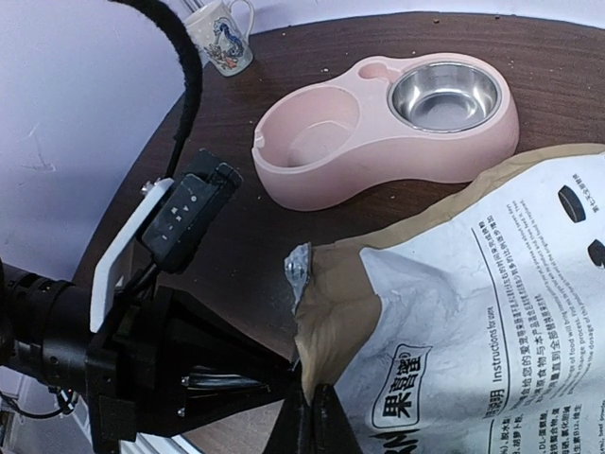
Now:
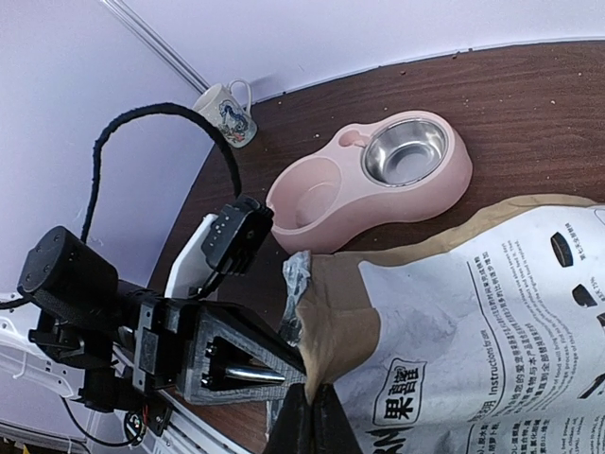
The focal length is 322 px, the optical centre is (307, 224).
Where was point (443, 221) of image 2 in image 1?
hidden
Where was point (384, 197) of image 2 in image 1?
[414, 143]
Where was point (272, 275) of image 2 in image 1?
[249, 225]
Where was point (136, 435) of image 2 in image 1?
[67, 401]
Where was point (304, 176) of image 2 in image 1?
[308, 107]
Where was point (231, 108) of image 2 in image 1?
[227, 27]
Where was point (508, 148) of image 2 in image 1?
[559, 121]
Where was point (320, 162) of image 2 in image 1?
[332, 92]
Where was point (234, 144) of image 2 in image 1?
[223, 70]
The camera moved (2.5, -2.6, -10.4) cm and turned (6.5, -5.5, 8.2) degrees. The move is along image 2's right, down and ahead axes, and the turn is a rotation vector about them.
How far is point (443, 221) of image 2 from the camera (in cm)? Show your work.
In image 1: hidden, so can't triangulate
Estimated depth ≈ 36.5 cm
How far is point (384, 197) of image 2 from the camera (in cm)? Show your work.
In image 1: (414, 143)
Lens distortion: too large to triangulate
Estimated depth ≈ 37.6 cm
